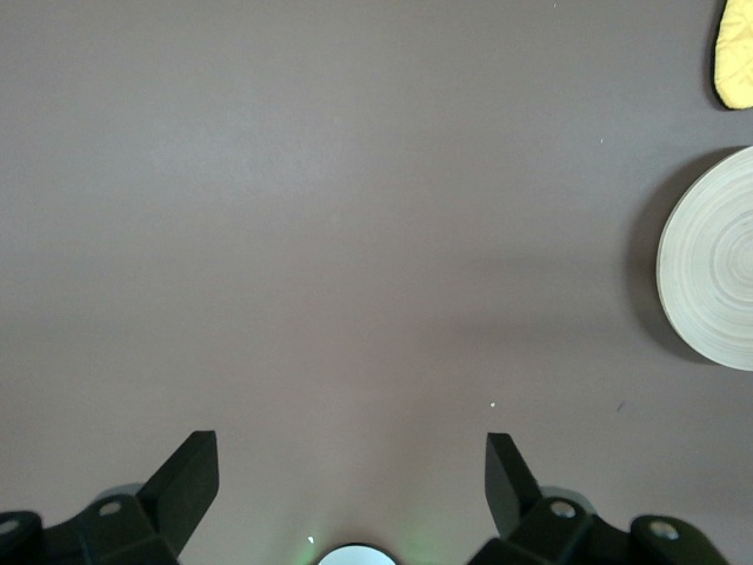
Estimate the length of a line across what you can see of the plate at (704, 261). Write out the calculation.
Physical size ~ 24.7 cm
Opposite edges: (704, 174), (704, 354)
Size in pixels = 354 - 174 = 180 px
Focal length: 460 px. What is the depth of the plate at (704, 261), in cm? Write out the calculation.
Distance = focal length * physical size / size in pixels = 460 * 24.7 / 180 = 63.1 cm
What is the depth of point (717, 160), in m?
0.601
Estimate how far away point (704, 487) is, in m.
0.687
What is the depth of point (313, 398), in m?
0.679
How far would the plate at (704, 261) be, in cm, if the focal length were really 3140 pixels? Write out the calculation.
Distance = focal length * physical size / size in pixels = 3140 * 24.7 / 180 = 430.9 cm
